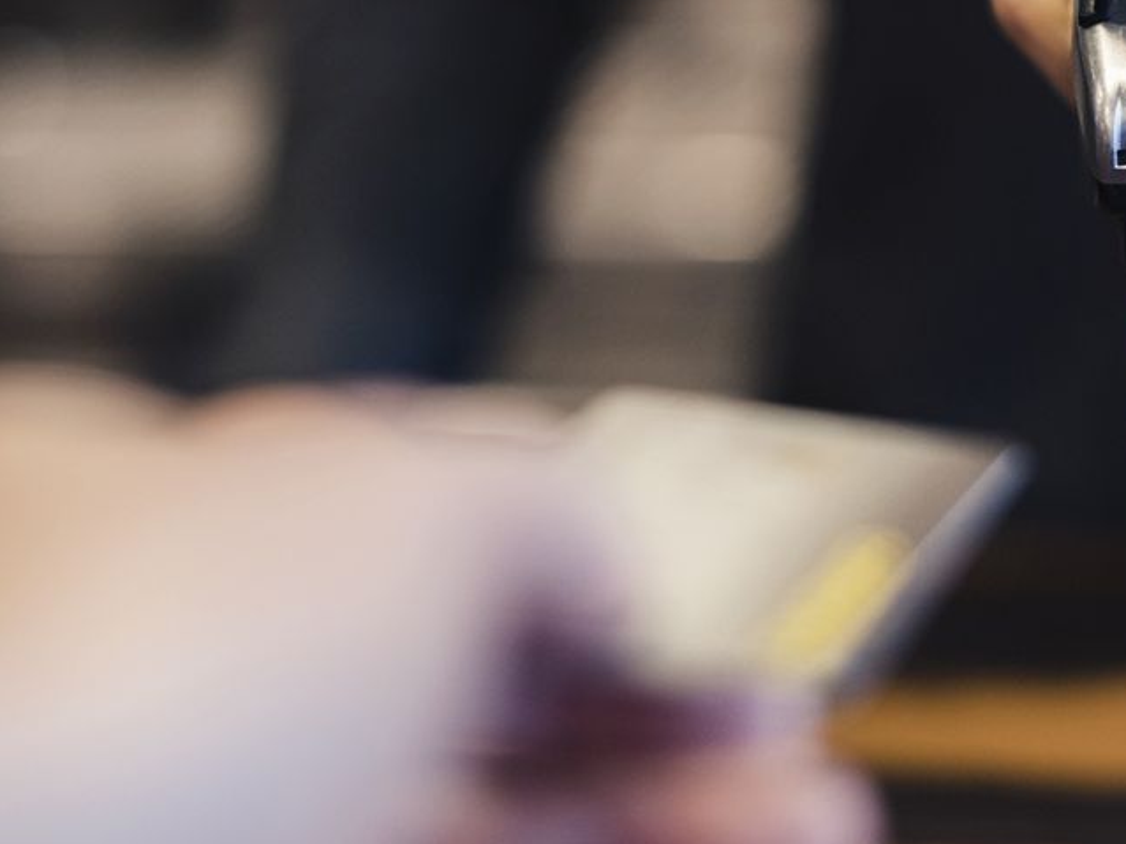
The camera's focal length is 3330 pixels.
the credit card or the surface at (88,552) nearer camera:
The surface at (88,552)
closer: the surface at (883,570) or the surface at (471,499):
The surface at (471,499)
3D dist the surface at (88,552) to the credit card at (781,533):
17.9cm
the surface at (695,725) z distance from camera:
55.8cm
direct distance the surface at (883,570)–the surface at (471,499):
12.5cm
